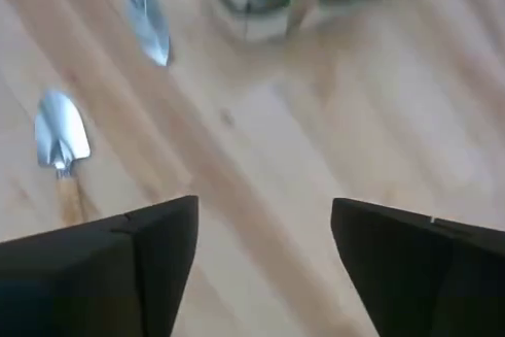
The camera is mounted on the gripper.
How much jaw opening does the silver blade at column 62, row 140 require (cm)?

4 cm

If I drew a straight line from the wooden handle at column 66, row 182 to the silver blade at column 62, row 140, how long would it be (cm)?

4 cm

